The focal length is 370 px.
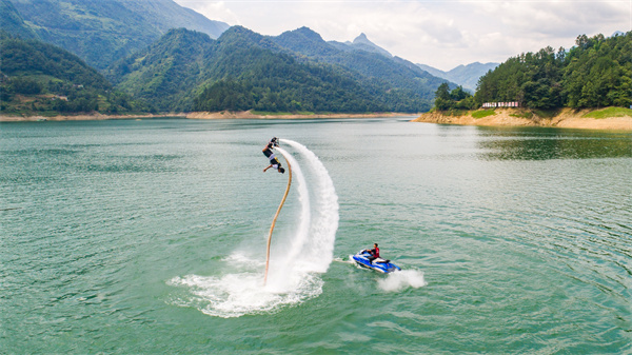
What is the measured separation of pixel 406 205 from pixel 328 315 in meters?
25.0

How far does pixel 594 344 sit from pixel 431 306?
8075mm

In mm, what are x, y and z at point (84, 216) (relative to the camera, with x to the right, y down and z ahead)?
(-25670, 4327, 40531)

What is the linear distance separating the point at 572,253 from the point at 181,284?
30362mm

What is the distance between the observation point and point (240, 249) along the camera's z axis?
103 ft

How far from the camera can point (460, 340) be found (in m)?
19.0

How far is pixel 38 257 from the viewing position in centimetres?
2962

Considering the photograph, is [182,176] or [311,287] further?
[182,176]

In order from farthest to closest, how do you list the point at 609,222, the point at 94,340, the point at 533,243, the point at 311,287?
the point at 609,222
the point at 533,243
the point at 311,287
the point at 94,340

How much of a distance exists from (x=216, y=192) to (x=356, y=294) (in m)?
33.6

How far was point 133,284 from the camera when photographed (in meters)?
25.1

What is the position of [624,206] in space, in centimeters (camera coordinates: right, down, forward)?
(3616, 346, 4284)

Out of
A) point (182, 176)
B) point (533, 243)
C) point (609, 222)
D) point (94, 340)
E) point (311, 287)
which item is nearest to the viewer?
point (94, 340)

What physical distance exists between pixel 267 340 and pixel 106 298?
456 inches

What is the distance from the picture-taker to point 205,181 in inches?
2355

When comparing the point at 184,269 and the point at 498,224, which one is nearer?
the point at 184,269

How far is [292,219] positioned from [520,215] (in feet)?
82.1

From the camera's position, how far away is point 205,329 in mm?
20219

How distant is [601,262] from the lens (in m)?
27.8

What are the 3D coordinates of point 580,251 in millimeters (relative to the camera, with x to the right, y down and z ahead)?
(21781, 6062, 30016)

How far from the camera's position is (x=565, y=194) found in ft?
160

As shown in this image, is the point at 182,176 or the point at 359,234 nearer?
the point at 359,234

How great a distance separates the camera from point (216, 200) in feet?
156
